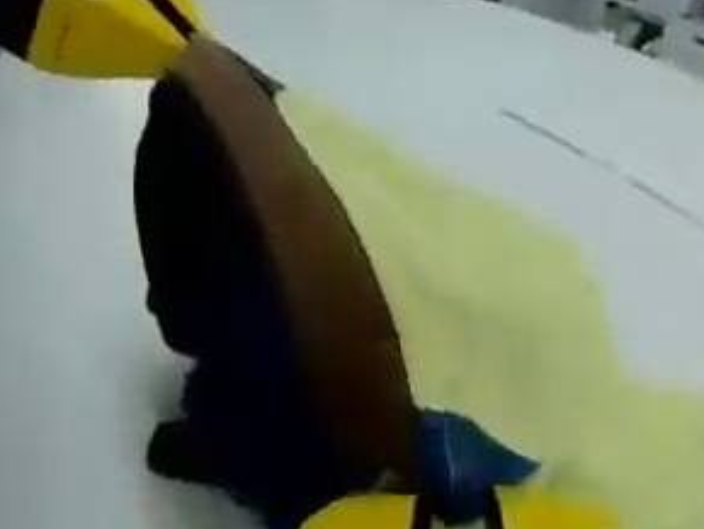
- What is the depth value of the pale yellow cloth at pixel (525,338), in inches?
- 9.9 in, roughly.
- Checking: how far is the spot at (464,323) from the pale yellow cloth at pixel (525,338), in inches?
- Approximately 1.3 in.
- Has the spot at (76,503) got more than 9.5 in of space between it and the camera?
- No.
